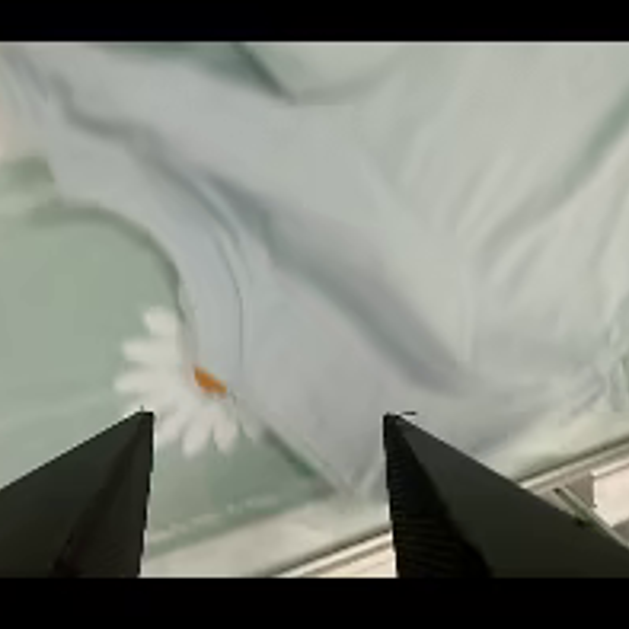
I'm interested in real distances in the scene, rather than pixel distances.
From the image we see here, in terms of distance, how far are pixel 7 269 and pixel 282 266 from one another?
130 millimetres

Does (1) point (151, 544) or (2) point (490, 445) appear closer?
(1) point (151, 544)

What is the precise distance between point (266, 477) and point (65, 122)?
0.24 meters

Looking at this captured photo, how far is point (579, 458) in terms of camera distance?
2.011 ft

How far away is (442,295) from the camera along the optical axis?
0.44 m

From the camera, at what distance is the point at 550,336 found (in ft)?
1.69

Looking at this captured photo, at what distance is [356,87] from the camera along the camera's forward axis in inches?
13.78

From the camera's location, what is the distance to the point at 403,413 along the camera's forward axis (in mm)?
481

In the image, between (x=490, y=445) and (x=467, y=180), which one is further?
(x=490, y=445)

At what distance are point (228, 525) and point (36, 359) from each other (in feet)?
0.57

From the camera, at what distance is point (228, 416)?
413 millimetres

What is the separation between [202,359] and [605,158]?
10.21 inches

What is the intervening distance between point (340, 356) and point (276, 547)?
14.8 centimetres

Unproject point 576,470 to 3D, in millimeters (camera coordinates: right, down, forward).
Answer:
(203, 122, 604)

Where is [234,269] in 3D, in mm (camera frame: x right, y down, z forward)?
(-38, -21, 367)

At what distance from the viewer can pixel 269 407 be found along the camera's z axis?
16.65 inches

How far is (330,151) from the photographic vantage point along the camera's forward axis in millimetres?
360

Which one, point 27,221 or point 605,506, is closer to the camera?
point 27,221

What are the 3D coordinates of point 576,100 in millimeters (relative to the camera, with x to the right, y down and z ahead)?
(140, -114, 418)

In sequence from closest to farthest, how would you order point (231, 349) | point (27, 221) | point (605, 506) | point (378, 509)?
point (27, 221) → point (231, 349) → point (378, 509) → point (605, 506)

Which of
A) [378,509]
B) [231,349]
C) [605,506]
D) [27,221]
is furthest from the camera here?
[605,506]

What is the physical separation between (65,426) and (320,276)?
0.481 feet

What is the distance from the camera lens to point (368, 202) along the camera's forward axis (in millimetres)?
385
